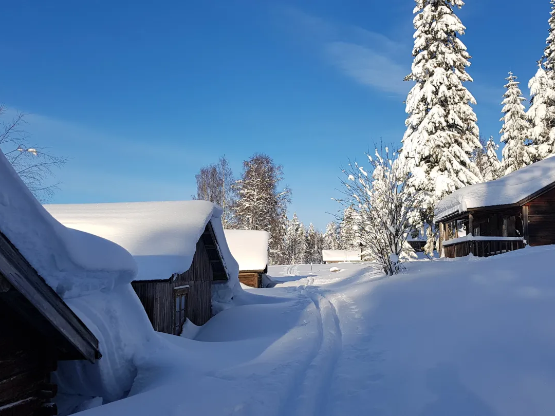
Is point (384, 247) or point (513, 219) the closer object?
point (384, 247)

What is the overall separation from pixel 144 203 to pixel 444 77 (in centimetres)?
1988

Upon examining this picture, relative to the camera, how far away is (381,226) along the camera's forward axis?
1842 cm

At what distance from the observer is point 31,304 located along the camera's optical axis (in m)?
4.40

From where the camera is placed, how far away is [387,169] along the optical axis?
19151mm

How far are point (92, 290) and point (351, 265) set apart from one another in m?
40.8

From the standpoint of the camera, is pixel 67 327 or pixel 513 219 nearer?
pixel 67 327

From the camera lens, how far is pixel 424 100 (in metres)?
25.4

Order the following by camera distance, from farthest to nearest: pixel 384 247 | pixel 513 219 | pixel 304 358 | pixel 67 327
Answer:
1. pixel 513 219
2. pixel 384 247
3. pixel 304 358
4. pixel 67 327

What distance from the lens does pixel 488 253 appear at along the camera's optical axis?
63.2ft

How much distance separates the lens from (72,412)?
5.35 meters

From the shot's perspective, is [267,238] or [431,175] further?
[267,238]

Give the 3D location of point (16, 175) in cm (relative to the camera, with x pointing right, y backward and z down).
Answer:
(-225, -365, -28)

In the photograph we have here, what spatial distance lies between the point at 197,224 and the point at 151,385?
5.51 metres

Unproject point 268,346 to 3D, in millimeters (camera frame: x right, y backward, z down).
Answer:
(-194, -9004, 2992)

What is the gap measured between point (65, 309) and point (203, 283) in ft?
27.9

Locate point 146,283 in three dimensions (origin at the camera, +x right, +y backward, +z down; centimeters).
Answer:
(-289, -929, 167)

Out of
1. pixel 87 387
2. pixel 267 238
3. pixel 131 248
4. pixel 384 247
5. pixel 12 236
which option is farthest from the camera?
pixel 267 238

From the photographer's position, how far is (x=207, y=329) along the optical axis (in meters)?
12.1

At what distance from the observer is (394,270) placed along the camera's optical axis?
1753 centimetres

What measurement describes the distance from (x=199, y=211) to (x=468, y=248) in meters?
14.5

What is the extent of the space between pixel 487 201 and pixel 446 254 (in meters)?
5.30

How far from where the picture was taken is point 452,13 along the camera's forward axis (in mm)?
25775
